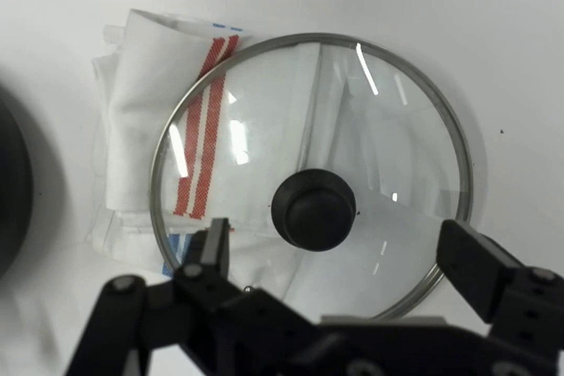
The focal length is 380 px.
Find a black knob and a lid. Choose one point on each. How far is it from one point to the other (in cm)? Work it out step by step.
Black knob: at (314, 209), depth ~ 25.8 cm
Lid: at (312, 148), depth ~ 29.8 cm
Offset across the image ~ 4.6 cm
Depth offset = 29.8 - 25.8 = 4.0 cm
Distance = sqrt(offset across the image**2 + depth offset**2) = sqrt(4.6**2 + 4.0**2) = 6.1 cm
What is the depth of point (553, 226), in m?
0.30
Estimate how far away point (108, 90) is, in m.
0.28
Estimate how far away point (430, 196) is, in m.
0.31
